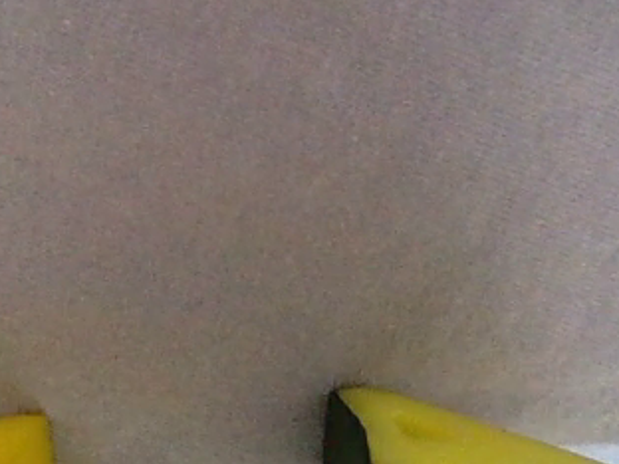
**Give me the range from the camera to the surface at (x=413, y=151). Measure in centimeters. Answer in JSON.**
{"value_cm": 8.2}

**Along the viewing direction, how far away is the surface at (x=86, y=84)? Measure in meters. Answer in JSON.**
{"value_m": 0.074}

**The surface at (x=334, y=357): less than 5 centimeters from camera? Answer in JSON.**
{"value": false}

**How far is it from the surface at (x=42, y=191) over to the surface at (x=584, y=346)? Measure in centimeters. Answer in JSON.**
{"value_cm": 6.4}

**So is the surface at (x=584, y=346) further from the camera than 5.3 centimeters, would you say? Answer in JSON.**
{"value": true}

